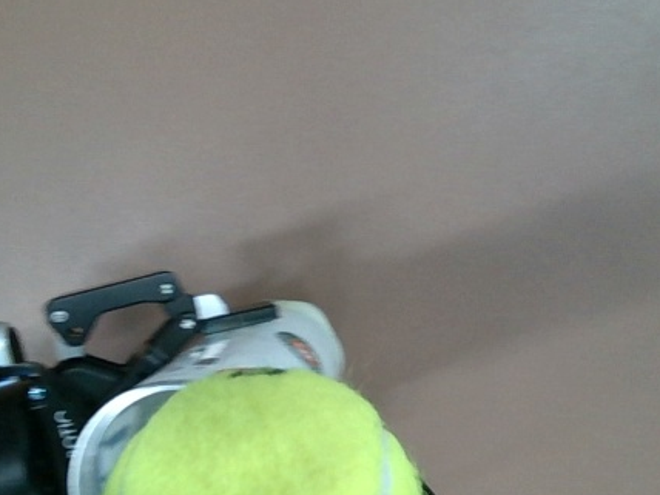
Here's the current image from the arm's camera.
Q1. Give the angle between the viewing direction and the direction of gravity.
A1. 10 deg.

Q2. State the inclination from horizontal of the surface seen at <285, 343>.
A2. 87 deg.

